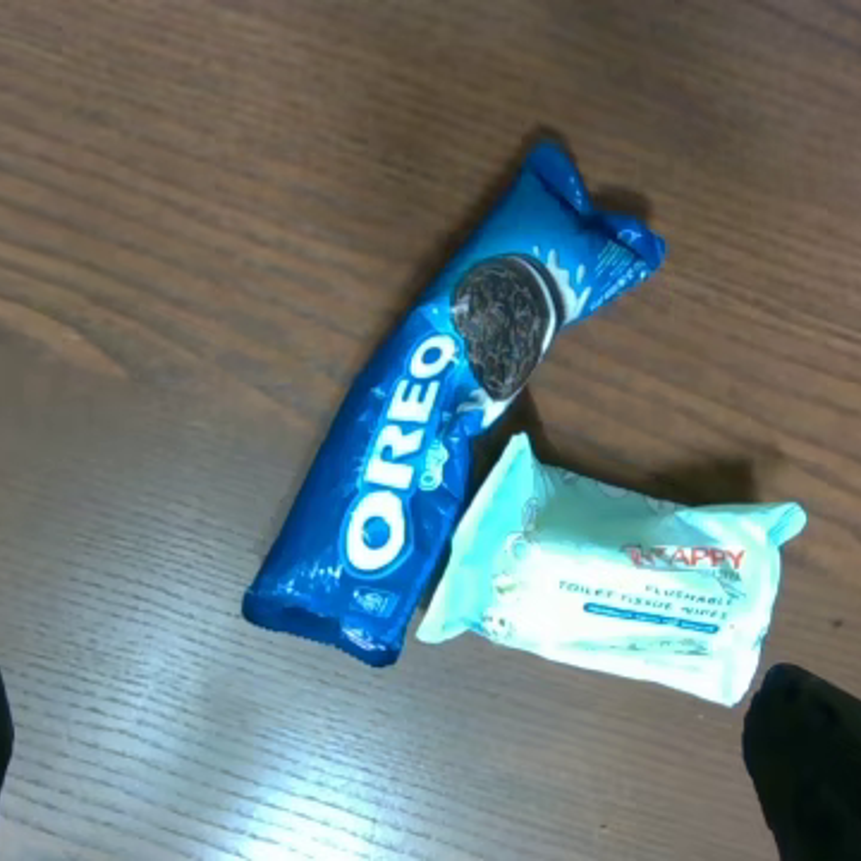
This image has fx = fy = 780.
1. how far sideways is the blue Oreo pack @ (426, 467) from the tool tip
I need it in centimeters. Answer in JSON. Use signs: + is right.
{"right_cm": 1.8}
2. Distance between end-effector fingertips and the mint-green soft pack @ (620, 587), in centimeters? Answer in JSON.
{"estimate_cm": 18.8}
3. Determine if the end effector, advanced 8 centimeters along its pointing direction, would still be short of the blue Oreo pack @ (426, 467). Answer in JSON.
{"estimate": true}
